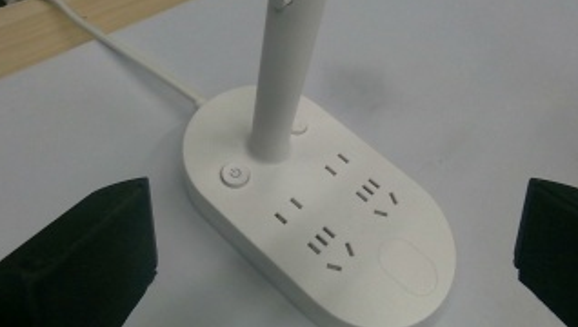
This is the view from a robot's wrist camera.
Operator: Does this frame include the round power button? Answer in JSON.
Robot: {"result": true}
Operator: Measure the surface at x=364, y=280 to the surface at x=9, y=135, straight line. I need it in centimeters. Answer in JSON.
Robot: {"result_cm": 23.3}
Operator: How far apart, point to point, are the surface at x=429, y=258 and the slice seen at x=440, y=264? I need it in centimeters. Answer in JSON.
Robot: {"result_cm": null}
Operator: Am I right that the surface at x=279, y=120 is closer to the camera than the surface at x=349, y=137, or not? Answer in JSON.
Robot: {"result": true}
